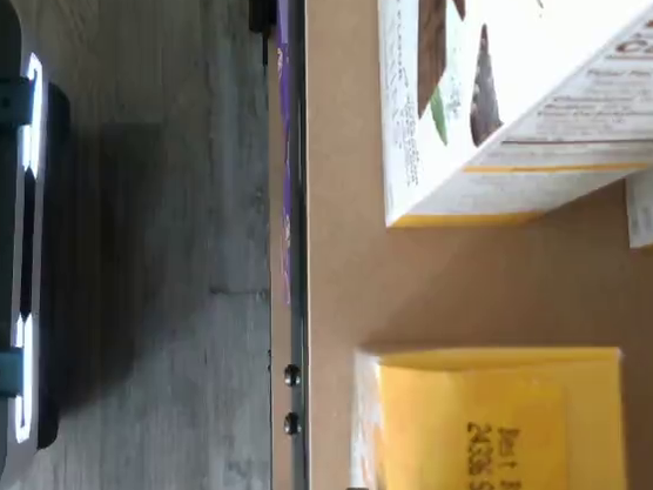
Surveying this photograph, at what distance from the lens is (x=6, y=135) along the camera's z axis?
64.4cm

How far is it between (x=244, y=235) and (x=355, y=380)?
2.430ft

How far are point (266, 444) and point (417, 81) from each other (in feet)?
2.681

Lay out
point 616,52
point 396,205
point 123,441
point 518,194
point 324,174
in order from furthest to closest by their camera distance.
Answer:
point 123,441 → point 324,174 → point 396,205 → point 518,194 → point 616,52

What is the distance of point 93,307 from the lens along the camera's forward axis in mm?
951

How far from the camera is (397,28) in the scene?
0.227 m

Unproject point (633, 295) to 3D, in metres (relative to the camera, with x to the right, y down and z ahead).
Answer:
(0.115, 0.019, 0.268)

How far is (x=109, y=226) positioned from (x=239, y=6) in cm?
36.5

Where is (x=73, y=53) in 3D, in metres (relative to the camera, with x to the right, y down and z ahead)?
(-0.354, -0.267, 0.995)

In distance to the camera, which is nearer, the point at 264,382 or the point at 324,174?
the point at 324,174

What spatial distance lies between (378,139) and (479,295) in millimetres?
70

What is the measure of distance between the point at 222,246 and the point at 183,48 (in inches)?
11.35

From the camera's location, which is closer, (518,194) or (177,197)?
(518,194)

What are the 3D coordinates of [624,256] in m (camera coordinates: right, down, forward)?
(0.113, 0.004, 0.270)

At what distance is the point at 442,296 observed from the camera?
0.860ft

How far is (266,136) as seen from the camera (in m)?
1.005

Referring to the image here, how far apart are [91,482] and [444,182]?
87.2 cm

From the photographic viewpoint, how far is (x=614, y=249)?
27.0 cm

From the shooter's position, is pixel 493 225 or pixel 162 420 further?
pixel 162 420

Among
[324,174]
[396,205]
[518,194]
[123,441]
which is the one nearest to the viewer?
[518,194]

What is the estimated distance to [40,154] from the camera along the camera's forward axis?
27.49 inches

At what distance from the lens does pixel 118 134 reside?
98.5 cm

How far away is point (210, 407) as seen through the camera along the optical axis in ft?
3.111
